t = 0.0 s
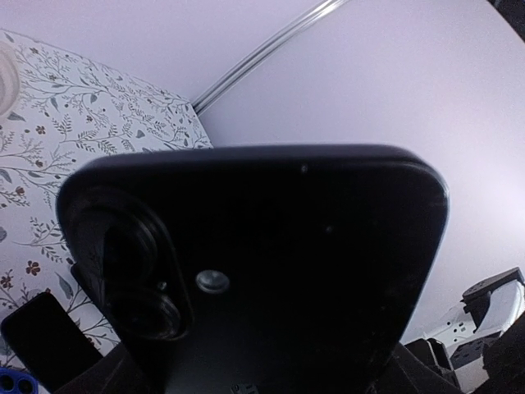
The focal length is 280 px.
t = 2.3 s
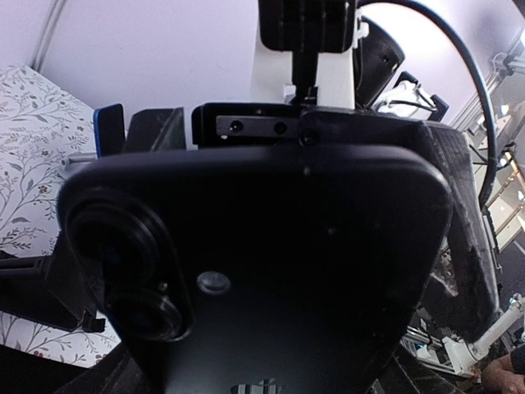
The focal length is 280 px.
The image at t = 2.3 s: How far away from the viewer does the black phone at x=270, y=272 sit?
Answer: 0.042 m
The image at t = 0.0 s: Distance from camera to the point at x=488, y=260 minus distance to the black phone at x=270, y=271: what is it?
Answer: 0.461 m
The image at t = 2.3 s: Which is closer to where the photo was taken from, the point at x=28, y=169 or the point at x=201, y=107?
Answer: the point at x=201, y=107
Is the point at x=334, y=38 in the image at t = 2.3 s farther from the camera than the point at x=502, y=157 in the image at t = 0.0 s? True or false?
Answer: false
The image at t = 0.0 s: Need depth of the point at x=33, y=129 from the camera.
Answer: 0.290 m
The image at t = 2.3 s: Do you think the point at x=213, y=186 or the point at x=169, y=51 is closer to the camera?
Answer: the point at x=213, y=186
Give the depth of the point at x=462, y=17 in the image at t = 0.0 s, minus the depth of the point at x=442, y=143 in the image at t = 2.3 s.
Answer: 0.434 m
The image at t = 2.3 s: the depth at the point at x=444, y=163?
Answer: 0.077 m
